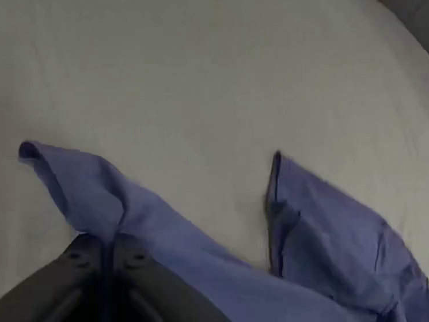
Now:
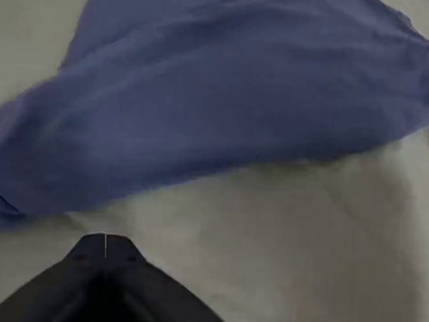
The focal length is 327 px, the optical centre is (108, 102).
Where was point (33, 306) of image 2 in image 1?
on the gripper
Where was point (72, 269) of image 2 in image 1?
on the gripper
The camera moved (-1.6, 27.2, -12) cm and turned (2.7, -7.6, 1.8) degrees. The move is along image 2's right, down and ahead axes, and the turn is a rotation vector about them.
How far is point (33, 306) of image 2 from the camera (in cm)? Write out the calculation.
Same point in image 1: it moves with the camera, so can't triangulate
Depth ≈ 6.8 cm
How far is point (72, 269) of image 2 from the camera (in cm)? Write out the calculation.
Same point in image 1: it moves with the camera, so can't triangulate
Depth ≈ 8.6 cm
